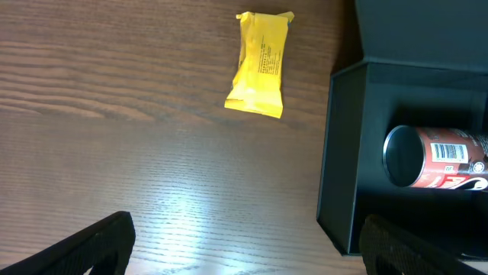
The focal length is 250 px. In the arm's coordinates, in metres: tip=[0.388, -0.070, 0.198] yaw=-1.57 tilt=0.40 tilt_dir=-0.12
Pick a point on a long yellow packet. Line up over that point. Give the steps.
Long yellow packet: at (255, 95)
Where the gripper would land: (236, 155)
Error right in the image ≈ 0.020 m
Error up in the image ≈ 0.069 m
Image right, in the arm's axes = (cos(yaw), sin(yaw)) = (cos(-1.57), sin(-1.57)) = (0.001, -1.000)
Image up, in the arm's axes = (-sin(yaw), cos(yaw)) = (1.000, 0.001)
Move = error right * image right + error up * image up = 0.020 * (0.001, -1.000) + 0.069 * (1.000, 0.001) = (0.069, -0.020) m
Goal = tip + move = (0.388, -0.070) + (0.069, -0.020) = (0.457, -0.090) m
Length of the move = sqrt(0.069^2 + (-0.020)^2) = 0.072 m
Lined up before moving (within 0.02 m)? 0.072 >= 0.02, so no
